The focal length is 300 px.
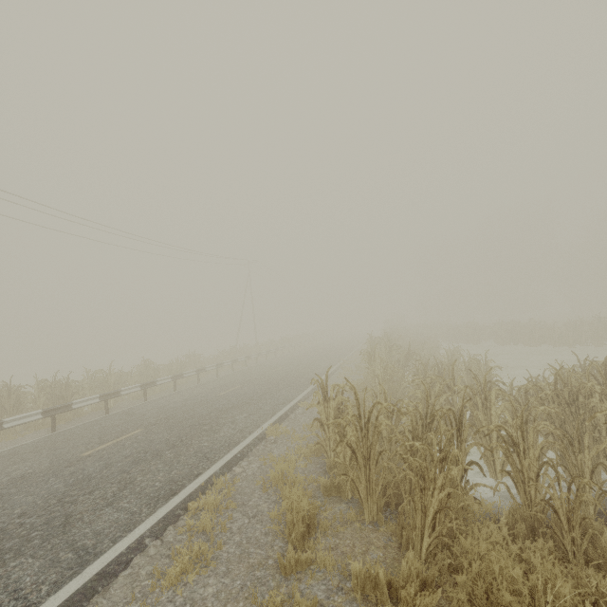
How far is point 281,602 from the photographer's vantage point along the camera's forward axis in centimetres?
308

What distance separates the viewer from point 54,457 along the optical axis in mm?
7297

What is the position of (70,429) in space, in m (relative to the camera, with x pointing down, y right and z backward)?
(4.19, -7.76, -10.12)

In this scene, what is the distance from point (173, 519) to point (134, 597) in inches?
53.9

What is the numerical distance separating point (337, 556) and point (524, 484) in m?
2.58

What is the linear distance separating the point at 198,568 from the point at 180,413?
23.8 ft

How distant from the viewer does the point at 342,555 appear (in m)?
3.74

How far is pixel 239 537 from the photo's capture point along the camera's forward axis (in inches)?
167

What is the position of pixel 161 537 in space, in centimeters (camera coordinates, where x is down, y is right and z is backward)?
(336, -204, -437)

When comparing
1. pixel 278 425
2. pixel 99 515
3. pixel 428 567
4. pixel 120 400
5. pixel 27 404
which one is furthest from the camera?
pixel 120 400

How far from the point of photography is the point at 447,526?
3.54 metres

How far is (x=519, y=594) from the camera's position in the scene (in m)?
3.02

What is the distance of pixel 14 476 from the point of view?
21.0 ft

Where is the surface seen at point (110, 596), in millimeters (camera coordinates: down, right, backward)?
(3314, -2186, -3438)

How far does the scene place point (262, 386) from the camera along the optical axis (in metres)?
13.9

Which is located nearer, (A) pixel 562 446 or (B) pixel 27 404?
(A) pixel 562 446

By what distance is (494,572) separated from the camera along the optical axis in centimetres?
293

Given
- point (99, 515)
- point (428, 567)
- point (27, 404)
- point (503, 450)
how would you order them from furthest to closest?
1. point (27, 404)
2. point (99, 515)
3. point (503, 450)
4. point (428, 567)

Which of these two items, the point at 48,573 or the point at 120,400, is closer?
the point at 48,573

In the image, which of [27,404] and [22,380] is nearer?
[27,404]

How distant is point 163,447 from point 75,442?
121 inches
